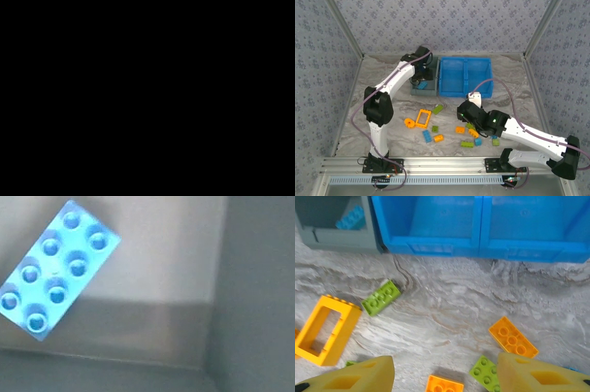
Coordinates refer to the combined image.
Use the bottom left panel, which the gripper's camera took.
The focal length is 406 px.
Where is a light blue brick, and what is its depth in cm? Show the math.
Position in the image: (56, 269)
Edges: (14, 323), (96, 217)
Size in pixels = sqrt((96 - 14)**2 + (323 - 217)**2) = 134 px
Real size ~ 6.4 cm
Depth = focal length * real size / size in pixels = 406 * 6.4 / 134 = 19.4 cm
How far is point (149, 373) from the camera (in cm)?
20.8
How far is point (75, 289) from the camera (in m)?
0.20
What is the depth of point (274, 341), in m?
0.15
